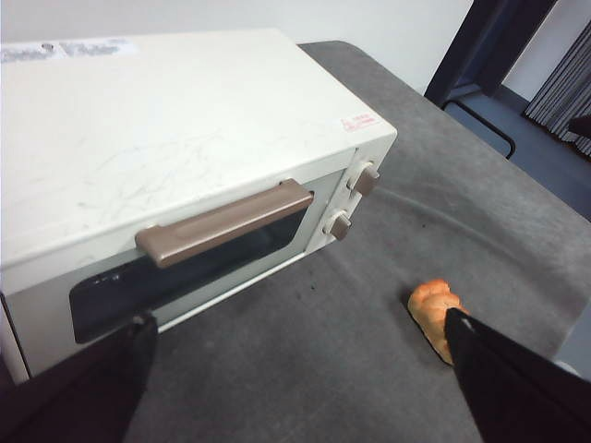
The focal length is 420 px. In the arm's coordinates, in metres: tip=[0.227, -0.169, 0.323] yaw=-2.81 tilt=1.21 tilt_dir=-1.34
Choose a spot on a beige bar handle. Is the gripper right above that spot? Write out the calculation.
Beige bar handle: pixel (224, 222)
Going straight down, the gripper lands: below the image
Gap right in the image ~ -0.031 m
Gap up in the image ~ 0.141 m
Image right, in the arm's axes = (cos(yaw), sin(yaw)) = (cos(-2.81), sin(-2.81)) = (-0.946, -0.326)
Image up, in the arm's axes = (-sin(yaw), cos(yaw)) = (0.326, -0.946)
Move = gap right * image right + gap up * image up = -0.031 * (-0.946, -0.326) + 0.141 * (0.326, -0.946) = (0.075, -0.123) m
Target = tip + move = (0.227, -0.169) + (0.075, -0.123) = (0.302, -0.292) m
Length of the move = sqrt(0.075**2 + (-0.123)**2) = 0.144 m
Lined up (within 0.02 m)? 0.144 >= 0.02, so no
